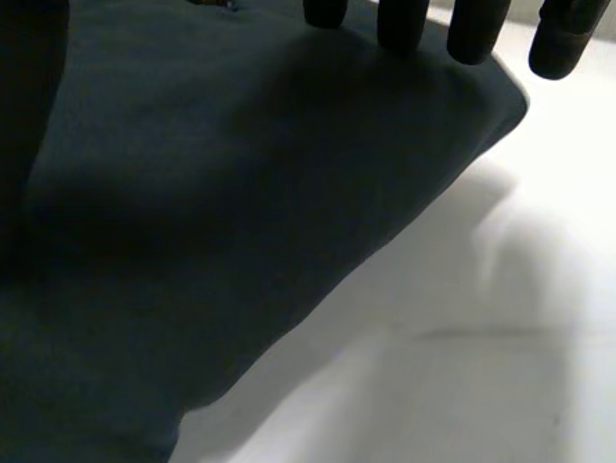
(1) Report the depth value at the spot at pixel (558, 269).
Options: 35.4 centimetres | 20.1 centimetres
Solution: 20.1 centimetres
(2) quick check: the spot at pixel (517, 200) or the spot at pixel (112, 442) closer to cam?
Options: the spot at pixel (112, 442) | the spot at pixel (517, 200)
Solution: the spot at pixel (112, 442)
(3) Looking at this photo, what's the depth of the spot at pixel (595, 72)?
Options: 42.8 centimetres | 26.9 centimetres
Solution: 42.8 centimetres
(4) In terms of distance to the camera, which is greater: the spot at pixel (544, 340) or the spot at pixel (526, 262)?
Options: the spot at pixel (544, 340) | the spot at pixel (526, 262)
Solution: the spot at pixel (526, 262)
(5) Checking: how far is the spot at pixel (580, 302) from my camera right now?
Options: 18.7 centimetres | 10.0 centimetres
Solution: 18.7 centimetres
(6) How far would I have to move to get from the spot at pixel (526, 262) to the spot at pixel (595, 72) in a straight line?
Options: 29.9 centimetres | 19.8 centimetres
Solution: 29.9 centimetres
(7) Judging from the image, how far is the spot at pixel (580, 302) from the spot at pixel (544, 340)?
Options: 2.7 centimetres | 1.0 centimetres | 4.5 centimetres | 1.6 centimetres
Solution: 2.7 centimetres
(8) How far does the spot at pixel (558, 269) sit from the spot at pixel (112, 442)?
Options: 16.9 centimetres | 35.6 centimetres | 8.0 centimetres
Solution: 16.9 centimetres
